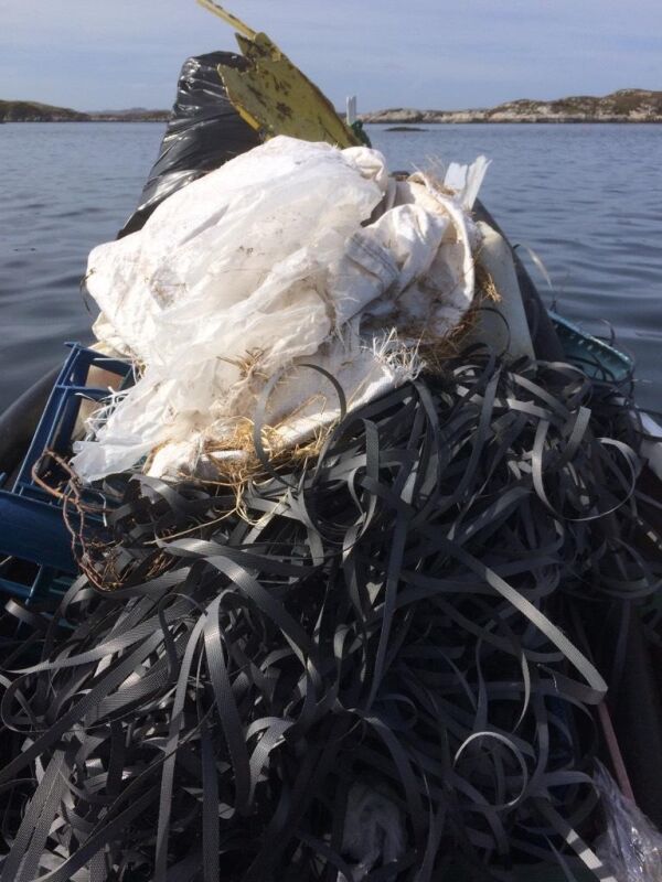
1. From this vantage point, how far off is the crumpled white plastic bag at x=275, y=299, in centimeters? Round it. Answer in JSON.
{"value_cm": 162}
2. Is the black plastic bag at x=195, y=133 in front of point x=163, y=696, as seen from the camera? Answer in JSON.
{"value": false}
3. How far into the scene is the blue plastic crate at x=591, y=352, counting from the camera, in centimeters? Round it. Answer in JSON.
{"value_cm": 220}
